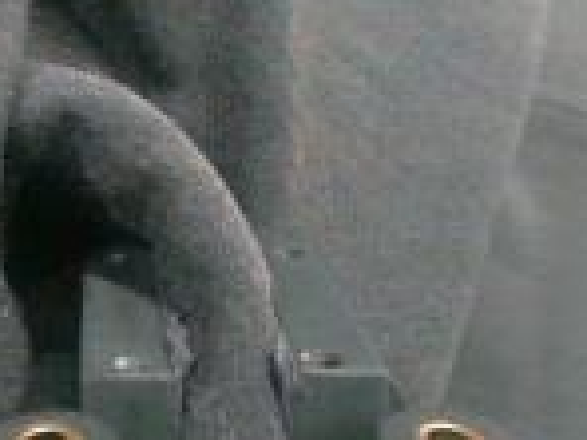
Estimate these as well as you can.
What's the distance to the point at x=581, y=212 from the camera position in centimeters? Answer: 30.5 cm
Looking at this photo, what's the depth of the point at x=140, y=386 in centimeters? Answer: 7.9 cm
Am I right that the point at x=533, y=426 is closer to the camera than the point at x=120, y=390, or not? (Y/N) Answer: N
